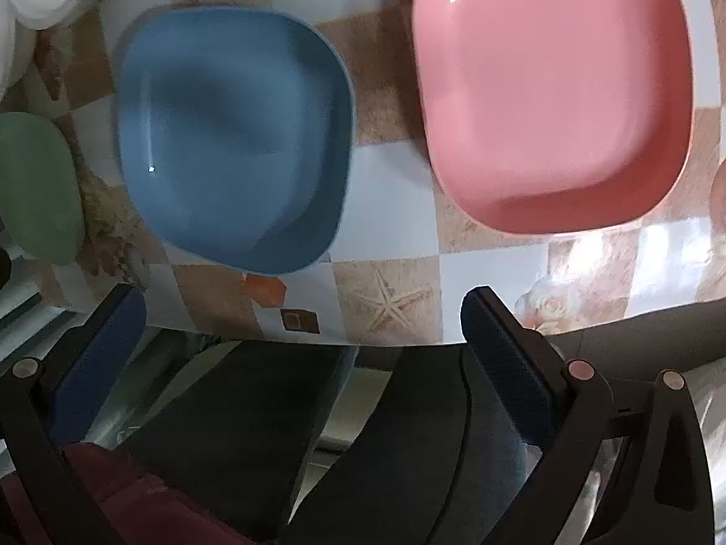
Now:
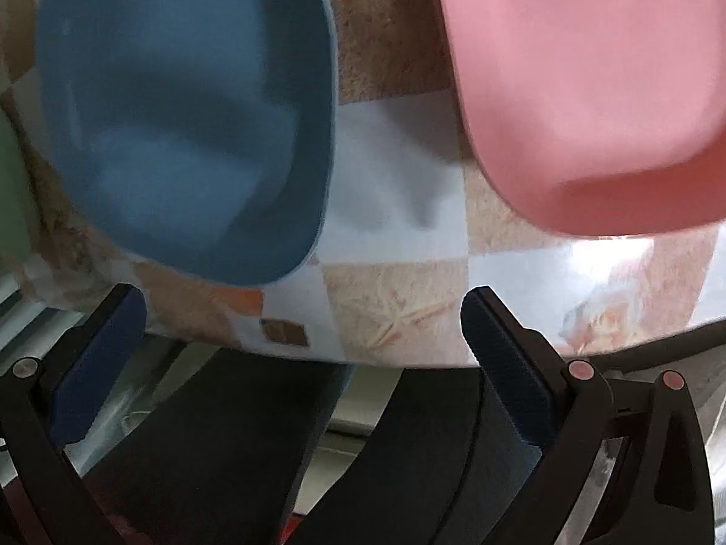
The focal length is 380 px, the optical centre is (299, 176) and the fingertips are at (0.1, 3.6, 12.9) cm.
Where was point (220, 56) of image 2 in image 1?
[269, 109]
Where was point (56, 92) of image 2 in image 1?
[130, 125]
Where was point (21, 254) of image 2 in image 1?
[60, 259]
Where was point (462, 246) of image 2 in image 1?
[434, 247]
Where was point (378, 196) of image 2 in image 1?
[374, 211]
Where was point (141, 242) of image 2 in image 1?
[190, 244]
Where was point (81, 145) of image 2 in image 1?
[151, 168]
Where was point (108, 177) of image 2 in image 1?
[171, 194]
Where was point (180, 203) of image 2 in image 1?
[224, 215]
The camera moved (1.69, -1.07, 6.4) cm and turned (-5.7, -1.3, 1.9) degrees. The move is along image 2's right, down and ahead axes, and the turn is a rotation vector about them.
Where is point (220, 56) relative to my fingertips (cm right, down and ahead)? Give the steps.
In image 1: (269, 109)
Lens distortion: small
With the camera's turn undone = (269, 109) rotated by (5.7, 1.3, -1.9) degrees = (274, 70)
Parallax in x = 274 - 220 = 54 px
Pixels from centre = 274 - 299 = -25 px
Depth = (focal length * move right - pixels from centre * move ahead) / parallax = (380 * 1.69 - (-25) * 6.4) / 54 = (642.2 - (-160)) / 54 = 802.2 / 54 = 14.9 cm
Right of the camera ~ -3.2 cm
Down from the camera ~ -5.0 cm
From the fingertips = (right, down, depth) - fingertips = (-3.2, -5.0, 14.9) - (0.1, 3.6, 12.9) = (-3.3, -8.6, 2.0) cm
Between the fingers? no
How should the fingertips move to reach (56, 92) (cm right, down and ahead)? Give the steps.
In image 1: (130, 125)
Lens distortion: too large to triangulate
Depth ~ 16.4 cm
Right of the camera ~ -12.6 cm
Down from the camera ~ -4.3 cm
From the fingertips = (right, down, depth) - fingertips = (-12.6, -4.3, 16.4) - (0.1, 3.6, 12.9) = (-12.7, -7.9, 3.5) cm
Between the fingers? no
